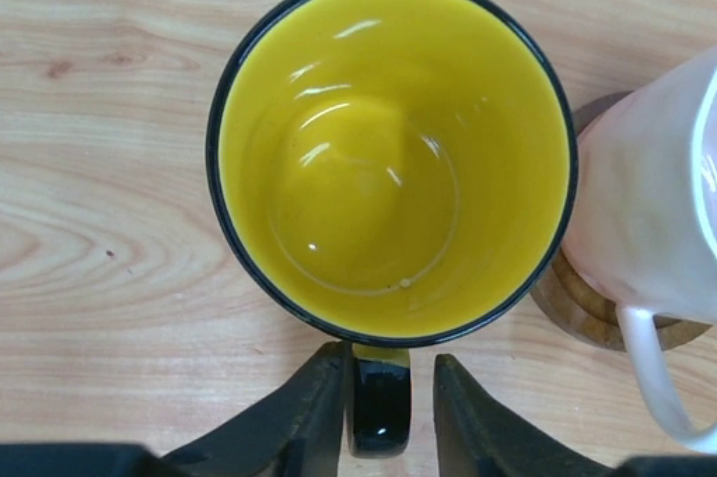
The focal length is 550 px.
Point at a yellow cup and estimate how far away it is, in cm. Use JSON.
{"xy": [392, 140], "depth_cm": 18.5}
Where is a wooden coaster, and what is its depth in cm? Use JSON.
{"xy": [570, 302], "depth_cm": 22.3}
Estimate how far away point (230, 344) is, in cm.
21.2
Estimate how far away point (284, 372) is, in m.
0.216
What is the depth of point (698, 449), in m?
0.159
